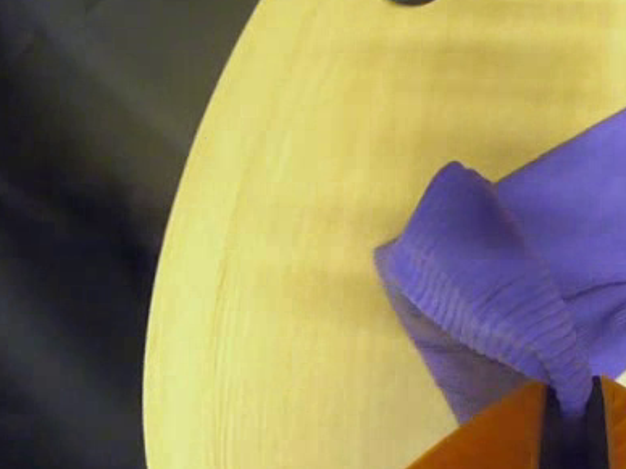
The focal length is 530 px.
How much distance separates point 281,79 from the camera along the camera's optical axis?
40.6cm

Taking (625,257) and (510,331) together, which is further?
(625,257)

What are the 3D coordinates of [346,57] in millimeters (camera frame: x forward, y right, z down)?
(390, 18, -155)

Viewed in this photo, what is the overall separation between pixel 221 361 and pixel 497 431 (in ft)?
0.911

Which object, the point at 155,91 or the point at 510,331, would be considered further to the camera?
the point at 155,91

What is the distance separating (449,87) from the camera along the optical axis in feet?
1.157

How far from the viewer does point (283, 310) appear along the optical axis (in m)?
0.349

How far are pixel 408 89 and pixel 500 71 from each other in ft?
0.230

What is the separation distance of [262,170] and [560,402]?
305mm

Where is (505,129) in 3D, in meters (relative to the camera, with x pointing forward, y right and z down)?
(0.328, 0.129, -0.082)

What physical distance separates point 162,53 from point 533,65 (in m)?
0.554

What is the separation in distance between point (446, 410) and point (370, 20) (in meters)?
0.335

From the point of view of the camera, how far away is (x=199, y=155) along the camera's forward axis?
0.413 metres

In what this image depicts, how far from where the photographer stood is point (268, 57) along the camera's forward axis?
418 mm

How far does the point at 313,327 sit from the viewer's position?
0.337 meters

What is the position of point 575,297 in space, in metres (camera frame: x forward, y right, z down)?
(0.276, 0.152, 0.046)

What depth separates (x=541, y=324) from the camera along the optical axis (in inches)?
5.17

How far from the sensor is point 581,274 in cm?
27.9

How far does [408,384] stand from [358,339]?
44 millimetres

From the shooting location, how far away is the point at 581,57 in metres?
0.321

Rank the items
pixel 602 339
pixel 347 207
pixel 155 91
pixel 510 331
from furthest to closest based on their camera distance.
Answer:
pixel 155 91 > pixel 347 207 > pixel 602 339 > pixel 510 331

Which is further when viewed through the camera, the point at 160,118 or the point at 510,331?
the point at 160,118

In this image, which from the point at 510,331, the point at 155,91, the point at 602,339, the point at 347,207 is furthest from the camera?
the point at 155,91
